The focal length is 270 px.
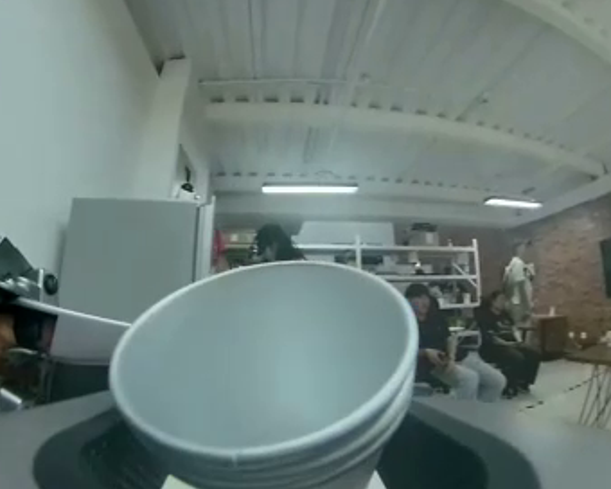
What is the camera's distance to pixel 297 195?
421.8 cm

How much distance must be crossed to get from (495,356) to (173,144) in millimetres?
3747

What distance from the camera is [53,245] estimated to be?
80.6 cm

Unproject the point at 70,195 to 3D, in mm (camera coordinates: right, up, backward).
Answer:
(-998, 225, -908)

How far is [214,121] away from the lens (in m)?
2.326

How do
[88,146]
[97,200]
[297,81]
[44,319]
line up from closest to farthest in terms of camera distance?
[44,319], [97,200], [88,146], [297,81]

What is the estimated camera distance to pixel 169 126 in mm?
1591

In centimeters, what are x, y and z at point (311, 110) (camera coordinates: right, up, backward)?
(7.6, 124.9, -240.2)

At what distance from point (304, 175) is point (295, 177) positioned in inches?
5.40

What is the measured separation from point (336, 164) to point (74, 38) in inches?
123.79

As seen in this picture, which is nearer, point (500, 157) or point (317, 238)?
point (500, 157)

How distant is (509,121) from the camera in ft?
8.152

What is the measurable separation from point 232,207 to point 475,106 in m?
3.371

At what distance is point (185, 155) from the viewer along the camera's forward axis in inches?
70.93

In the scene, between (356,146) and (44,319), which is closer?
(44,319)

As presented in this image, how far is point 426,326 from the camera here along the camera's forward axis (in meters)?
2.257

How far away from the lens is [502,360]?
259.2 cm

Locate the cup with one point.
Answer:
(272, 371)
